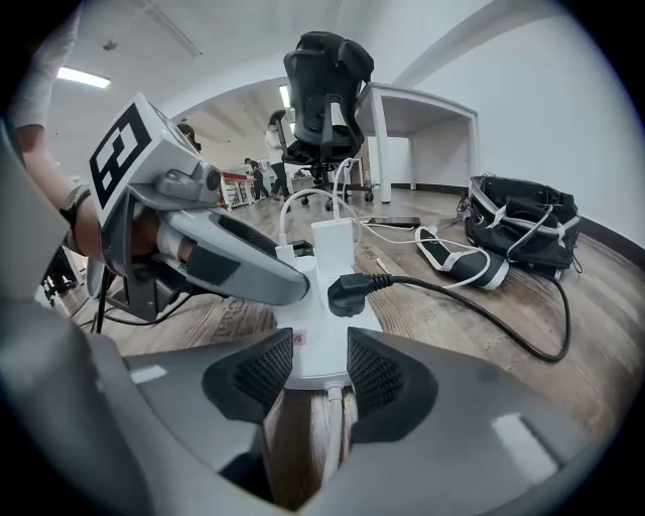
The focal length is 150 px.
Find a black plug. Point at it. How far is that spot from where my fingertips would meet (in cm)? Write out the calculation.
Where the fingertips would meet: at (311, 326), depth ≈ 10.7 cm
Black plug: at (346, 296), depth ≈ 12.4 cm
Ahead = object depth - fingertip depth = 12.4 - 10.7 = 1.7 cm
Right of the fingertips ≈ 2.8 cm
Down from the fingertips ≈ -1.8 cm
Total distance = √(ahead² + right² + down²) = √(1.7² + 2.8² + (-1.8)²) = 3.7 cm
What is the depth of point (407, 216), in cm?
55.9
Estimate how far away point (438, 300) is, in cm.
15.6
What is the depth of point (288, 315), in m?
0.125
